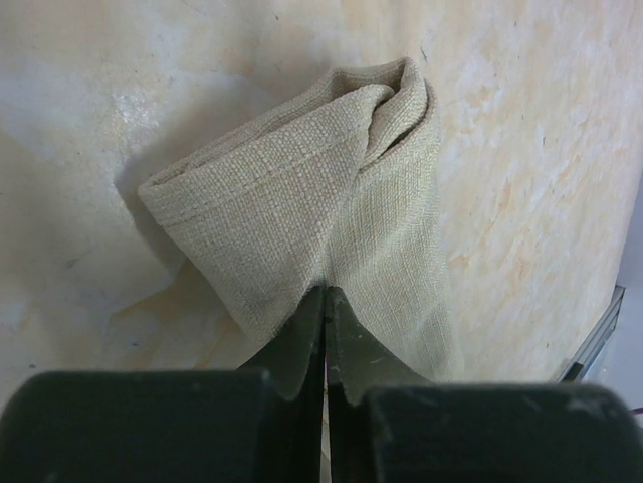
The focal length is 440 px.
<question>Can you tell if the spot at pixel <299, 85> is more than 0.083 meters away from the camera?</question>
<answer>Yes.</answer>
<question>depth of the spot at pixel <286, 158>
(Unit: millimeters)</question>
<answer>Roughly 112 millimeters.</answer>
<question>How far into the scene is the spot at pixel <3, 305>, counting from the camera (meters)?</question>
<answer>Roughly 0.091 meters.</answer>
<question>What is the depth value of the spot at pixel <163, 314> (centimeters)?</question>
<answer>Roughly 11.8 centimeters.</answer>
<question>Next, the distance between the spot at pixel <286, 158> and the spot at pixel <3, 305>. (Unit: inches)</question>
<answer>Roughly 2.8 inches.</answer>
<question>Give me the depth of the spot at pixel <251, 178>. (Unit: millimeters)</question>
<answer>Roughly 109 millimeters.</answer>
